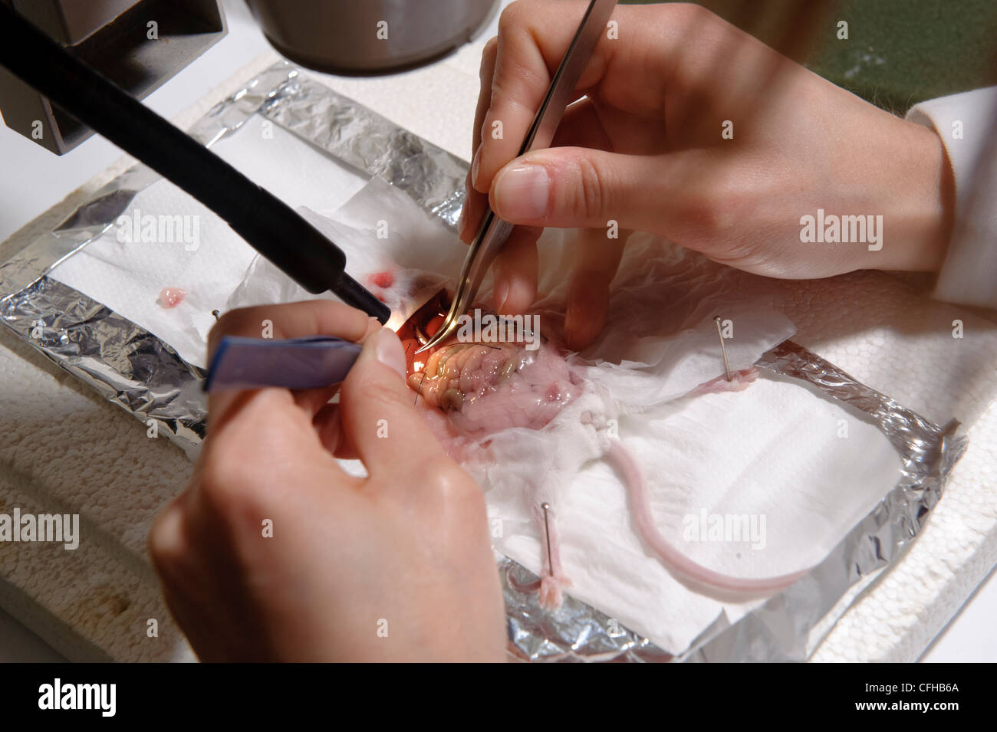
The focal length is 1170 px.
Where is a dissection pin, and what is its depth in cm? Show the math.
Location: (548, 536)
Opposite edges: (544, 503), (551, 576)
Span in the image = √((551 - 544)² + (576 - 503)²) = 73 px
True span ≈ 2.2 cm
Depth = focal length · true span / span in the image = 1170 · 2.2 / 73 = 35.3 cm
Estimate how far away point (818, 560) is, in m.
0.345
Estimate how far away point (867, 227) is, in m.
0.399
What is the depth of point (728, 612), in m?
0.339
